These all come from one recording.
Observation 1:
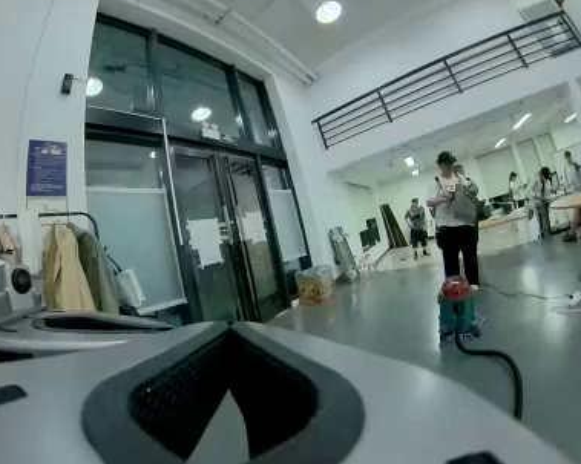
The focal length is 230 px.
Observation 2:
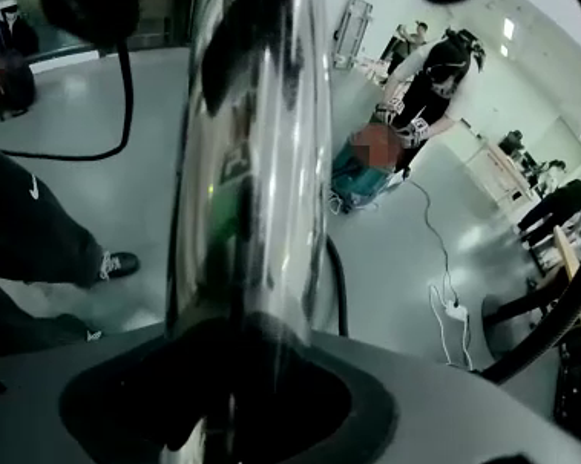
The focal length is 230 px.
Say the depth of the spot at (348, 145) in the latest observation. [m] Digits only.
1.31
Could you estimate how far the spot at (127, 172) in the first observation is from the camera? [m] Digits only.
1.96
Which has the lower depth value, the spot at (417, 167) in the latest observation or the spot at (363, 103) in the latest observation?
spot at (417, 167) in the latest observation
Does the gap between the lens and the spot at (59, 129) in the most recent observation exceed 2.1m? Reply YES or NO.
NO
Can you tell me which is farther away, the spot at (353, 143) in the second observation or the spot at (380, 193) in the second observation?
spot at (380, 193) in the second observation
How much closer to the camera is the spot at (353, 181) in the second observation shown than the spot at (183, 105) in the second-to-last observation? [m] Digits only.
1.35
